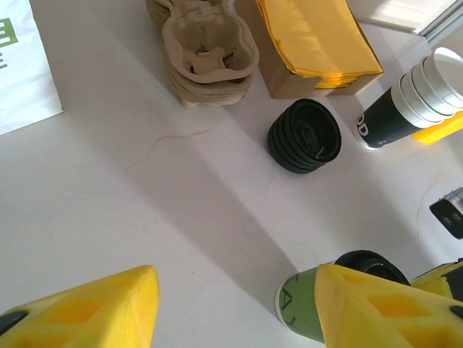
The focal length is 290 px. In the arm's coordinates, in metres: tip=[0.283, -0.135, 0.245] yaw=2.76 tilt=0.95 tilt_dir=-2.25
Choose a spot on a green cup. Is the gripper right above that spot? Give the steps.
Green cup: pixel (300, 305)
Going straight down, the gripper lands at: (152, 300)
Gap right in the picture ≈ 0.133 m
Gap up in the picture ≈ -0.006 m
Picture right, in the arm's axes = (cos(yaw), sin(yaw)) = (cos(2.76), sin(2.76)) = (-0.928, 0.372)
Picture up, in the arm's axes = (-sin(yaw), cos(yaw)) = (-0.372, -0.928)
Move = gap right × picture right + gap up × picture up = 0.133 × (-0.928, 0.372) + (-0.006) × (-0.372, -0.928) = (-0.121, 0.055) m
Goal = tip + move = (0.283, -0.135) + (-0.121, 0.055) = (0.162, -0.080) m
Distance to move = √((-0.121)² + 0.055²) = 0.133 m
Lined up (within 0.02 m)? 0.133 ≥ 0.02, so no
